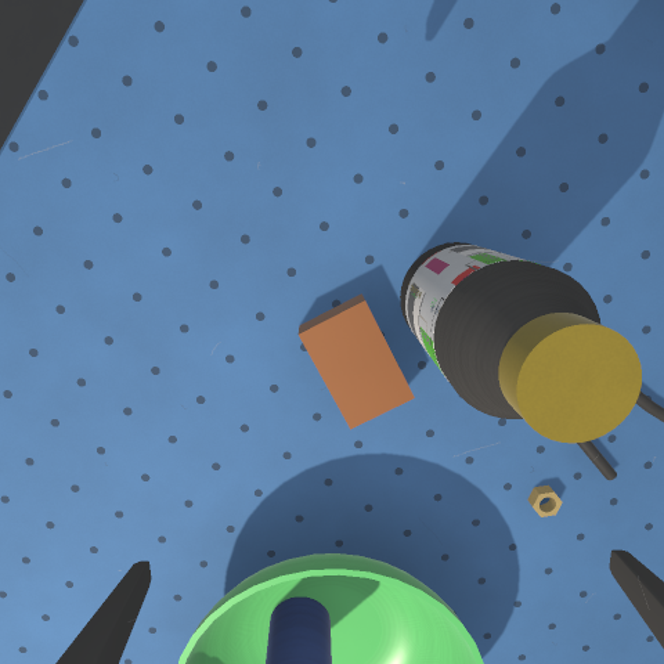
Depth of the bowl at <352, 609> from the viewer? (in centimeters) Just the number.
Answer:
27.7
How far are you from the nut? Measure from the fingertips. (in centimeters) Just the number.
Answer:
19.4
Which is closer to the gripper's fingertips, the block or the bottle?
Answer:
bottle
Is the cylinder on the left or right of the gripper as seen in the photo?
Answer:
left
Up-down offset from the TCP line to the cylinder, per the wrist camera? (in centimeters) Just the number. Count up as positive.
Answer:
-12.9
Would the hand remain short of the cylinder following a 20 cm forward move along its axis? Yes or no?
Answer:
No.
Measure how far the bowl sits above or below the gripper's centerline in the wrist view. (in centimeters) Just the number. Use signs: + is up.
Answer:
-13.9
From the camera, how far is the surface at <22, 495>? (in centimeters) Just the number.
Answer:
26.2
